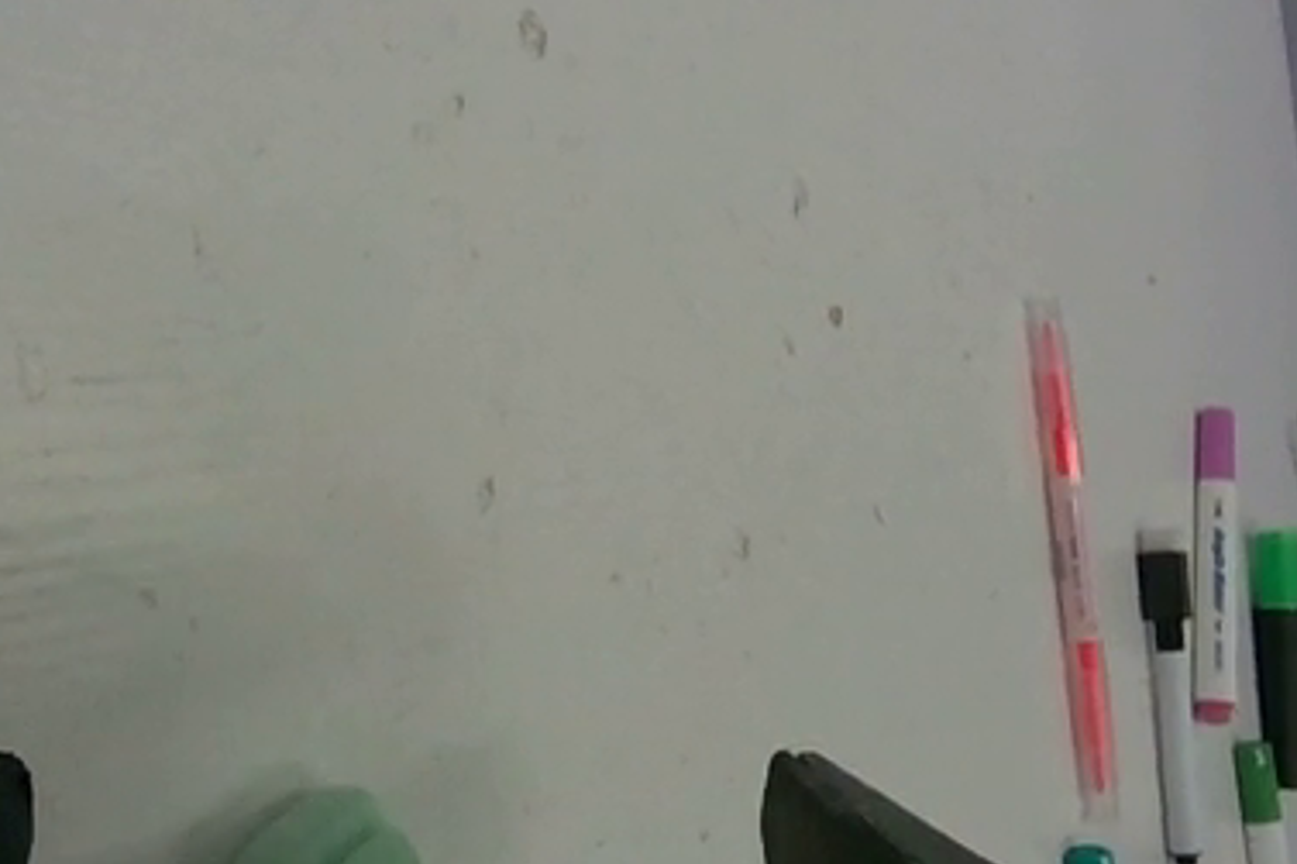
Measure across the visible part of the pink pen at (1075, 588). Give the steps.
Physical size ≈ 15.5 cm
Opposite edges: (1043, 299), (1102, 819)
Size in pixels = √((1102 − 1043)² + (819 − 299)²) = 523 px
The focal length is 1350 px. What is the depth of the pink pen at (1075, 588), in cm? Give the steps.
Distance = focal length × physical size ÷ size in pixels = 1350 × 15.5 ÷ 523 = 40.0 cm
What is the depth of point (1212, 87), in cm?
56.8
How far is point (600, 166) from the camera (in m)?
0.246
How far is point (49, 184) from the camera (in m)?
0.164
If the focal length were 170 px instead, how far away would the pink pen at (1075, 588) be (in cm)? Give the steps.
Distance = focal length × physical size ÷ size in pixels = 170 × 15.5 ÷ 523 = 5.0 cm
